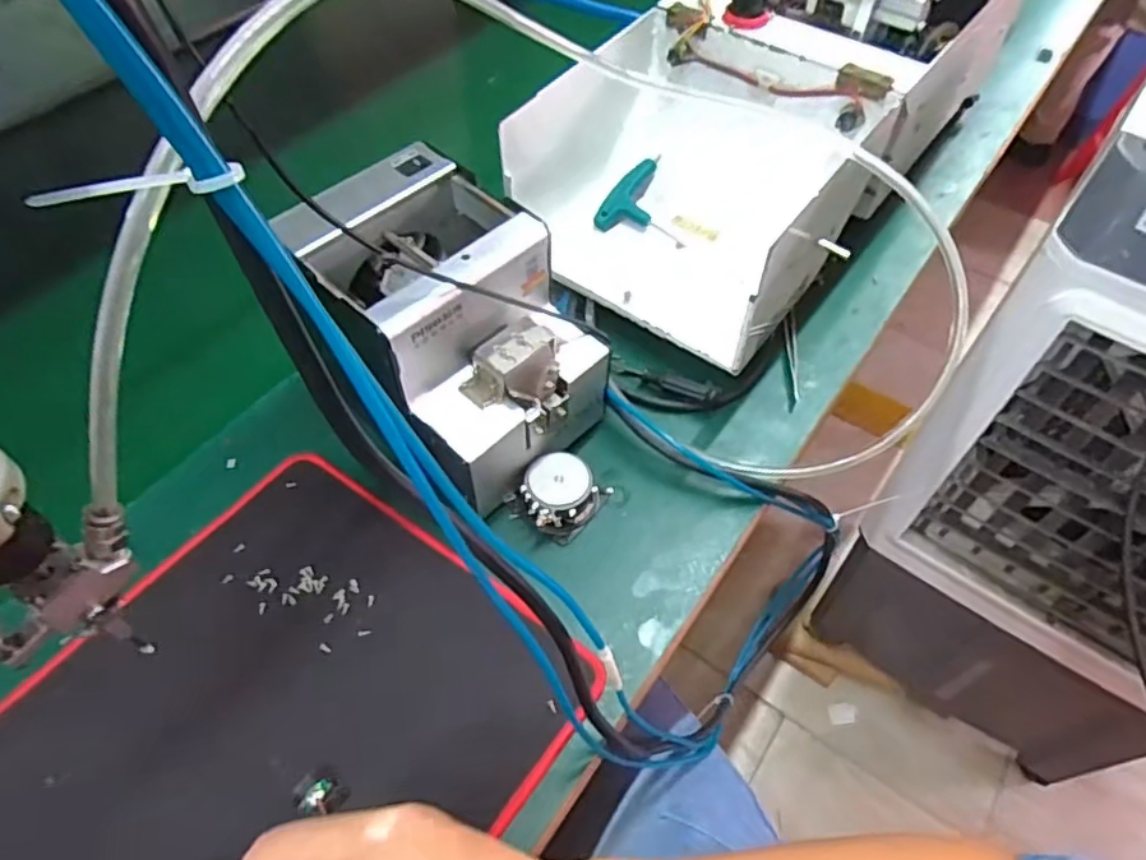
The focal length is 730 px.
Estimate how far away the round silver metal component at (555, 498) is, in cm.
49.1
